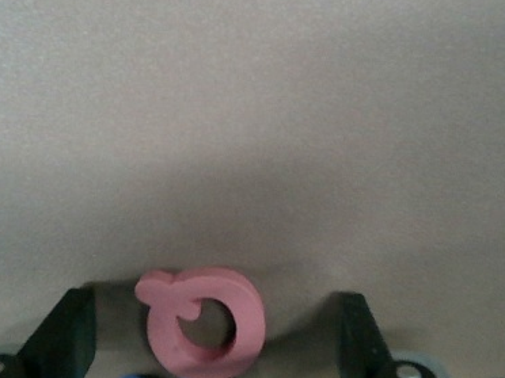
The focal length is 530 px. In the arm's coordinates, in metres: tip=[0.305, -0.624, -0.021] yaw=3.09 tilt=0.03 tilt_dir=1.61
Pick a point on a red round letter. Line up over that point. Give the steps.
Red round letter: pixel (204, 324)
Spot straight below the gripper: (215, 327)
Offset right in the image ~ -0.002 m
Offset up in the image ~ 0.008 m
Image right, in the arm's axes = (cos(yaw), sin(yaw)) = (cos(3.09), sin(3.09)) = (-0.999, 0.052)
Image up, in the arm's axes = (-sin(yaw), cos(yaw)) = (-0.052, -0.999)
Move = offset right * image right + offset up * image up = -0.002 * (-0.999, 0.052) + 0.008 * (-0.052, -0.999) = (0.002, -0.008) m
New position = tip + move = (0.305, -0.624) + (0.002, -0.008) = (0.307, -0.632) m
Length of the move = sqrt(0.002**2 + (-0.008)**2) = 0.008 m
Already lined up (within 0.02 m)? 0.008 < 0.02, so yes
